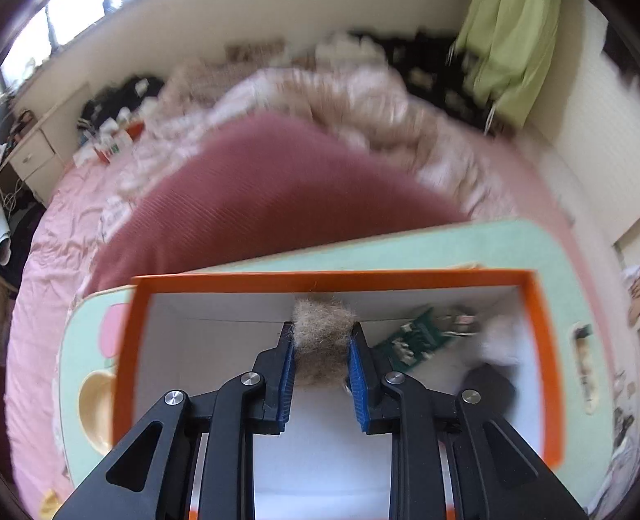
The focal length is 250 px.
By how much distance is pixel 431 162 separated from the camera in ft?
1.500

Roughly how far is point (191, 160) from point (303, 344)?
23.4cm

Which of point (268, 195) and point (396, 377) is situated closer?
point (396, 377)

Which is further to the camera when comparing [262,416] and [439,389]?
[439,389]

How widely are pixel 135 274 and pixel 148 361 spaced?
0.415 feet

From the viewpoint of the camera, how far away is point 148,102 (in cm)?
62.3

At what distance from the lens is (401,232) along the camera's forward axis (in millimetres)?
221

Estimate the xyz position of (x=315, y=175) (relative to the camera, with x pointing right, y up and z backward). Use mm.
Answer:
(-4, 77, -219)

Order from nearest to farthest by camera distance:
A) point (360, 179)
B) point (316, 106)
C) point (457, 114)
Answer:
1. point (360, 179)
2. point (316, 106)
3. point (457, 114)

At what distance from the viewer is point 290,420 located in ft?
0.436

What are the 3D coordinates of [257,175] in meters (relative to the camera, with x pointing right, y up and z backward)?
(-0.056, 0.077, -0.214)

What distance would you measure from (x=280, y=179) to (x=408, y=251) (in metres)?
0.126

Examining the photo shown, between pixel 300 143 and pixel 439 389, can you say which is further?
pixel 300 143

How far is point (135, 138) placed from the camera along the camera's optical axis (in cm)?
63.0

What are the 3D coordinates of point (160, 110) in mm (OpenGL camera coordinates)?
(-544, 515, -618)

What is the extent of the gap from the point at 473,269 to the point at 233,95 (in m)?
0.433

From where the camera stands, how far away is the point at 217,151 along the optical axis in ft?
0.764

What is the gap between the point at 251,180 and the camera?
0.694 ft

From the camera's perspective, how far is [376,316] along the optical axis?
5.60 inches

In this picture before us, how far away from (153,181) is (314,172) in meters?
0.431

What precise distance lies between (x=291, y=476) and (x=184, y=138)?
677 mm

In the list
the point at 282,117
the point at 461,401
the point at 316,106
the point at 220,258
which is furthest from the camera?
the point at 316,106

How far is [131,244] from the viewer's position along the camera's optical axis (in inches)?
7.99
